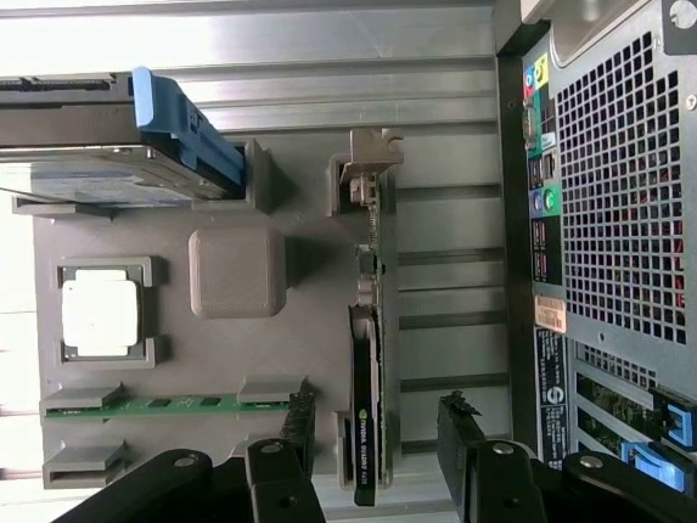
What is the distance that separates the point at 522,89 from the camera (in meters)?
0.277

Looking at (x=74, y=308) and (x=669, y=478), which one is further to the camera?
(x=74, y=308)

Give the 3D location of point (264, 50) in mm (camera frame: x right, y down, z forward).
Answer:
(-52, -130, 294)

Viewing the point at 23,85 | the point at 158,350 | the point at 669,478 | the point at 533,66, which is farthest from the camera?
the point at 158,350

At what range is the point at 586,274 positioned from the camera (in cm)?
22.3

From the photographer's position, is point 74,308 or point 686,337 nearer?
point 686,337

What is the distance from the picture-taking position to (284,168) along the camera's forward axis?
0.292m

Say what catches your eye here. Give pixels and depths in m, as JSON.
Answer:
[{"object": "gpu", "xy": [367, 383], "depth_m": 0.218}]

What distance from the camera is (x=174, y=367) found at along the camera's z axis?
0.292 metres

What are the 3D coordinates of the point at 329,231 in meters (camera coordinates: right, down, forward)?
(-0.012, -0.018, 0.293)

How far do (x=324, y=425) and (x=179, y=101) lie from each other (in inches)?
8.49

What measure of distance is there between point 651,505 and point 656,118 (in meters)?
0.139

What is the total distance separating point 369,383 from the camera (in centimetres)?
21.8

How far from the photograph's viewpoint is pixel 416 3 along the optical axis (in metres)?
0.294

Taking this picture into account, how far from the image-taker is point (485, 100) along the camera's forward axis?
297mm

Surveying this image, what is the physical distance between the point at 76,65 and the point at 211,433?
24.1 centimetres

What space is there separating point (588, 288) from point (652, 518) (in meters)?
0.161

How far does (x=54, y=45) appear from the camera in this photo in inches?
11.57
